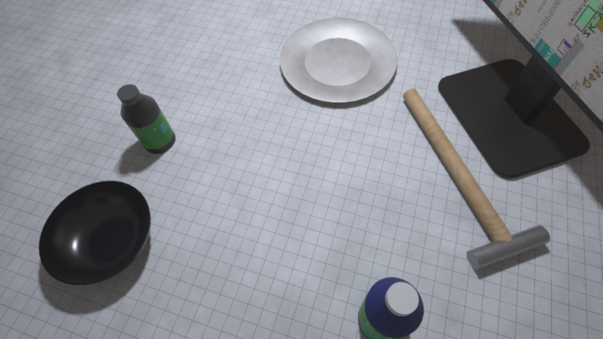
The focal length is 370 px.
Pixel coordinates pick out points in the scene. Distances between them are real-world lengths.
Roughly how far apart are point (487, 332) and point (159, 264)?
17.84 inches

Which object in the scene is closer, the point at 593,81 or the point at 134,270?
the point at 593,81

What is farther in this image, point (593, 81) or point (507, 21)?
point (507, 21)

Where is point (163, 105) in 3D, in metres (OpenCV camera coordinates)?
(-0.253, -0.117, 0.686)

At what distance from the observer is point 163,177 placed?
610mm

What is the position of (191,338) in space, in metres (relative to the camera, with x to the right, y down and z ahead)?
(-0.144, 0.222, 0.488)

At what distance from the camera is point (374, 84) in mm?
673

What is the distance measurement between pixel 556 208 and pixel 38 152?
0.845 m

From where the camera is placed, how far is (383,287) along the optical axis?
393 mm

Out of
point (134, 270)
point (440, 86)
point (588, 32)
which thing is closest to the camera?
point (588, 32)

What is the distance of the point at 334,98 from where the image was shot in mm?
659

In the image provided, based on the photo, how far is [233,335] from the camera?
0.487m

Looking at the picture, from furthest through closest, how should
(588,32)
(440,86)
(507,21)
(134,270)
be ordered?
(440,86)
(507,21)
(134,270)
(588,32)

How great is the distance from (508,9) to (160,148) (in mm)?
590

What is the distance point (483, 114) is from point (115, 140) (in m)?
0.636

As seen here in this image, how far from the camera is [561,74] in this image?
50.9 cm

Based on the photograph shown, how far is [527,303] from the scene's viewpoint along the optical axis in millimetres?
491

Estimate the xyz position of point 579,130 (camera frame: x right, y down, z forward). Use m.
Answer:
(0.453, -0.063, 0.607)

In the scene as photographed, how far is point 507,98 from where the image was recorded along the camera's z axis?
63.9cm

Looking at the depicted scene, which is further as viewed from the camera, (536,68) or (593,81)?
(536,68)

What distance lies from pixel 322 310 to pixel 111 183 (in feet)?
1.185

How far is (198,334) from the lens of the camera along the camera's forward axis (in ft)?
1.608

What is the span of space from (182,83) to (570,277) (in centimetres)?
70.0
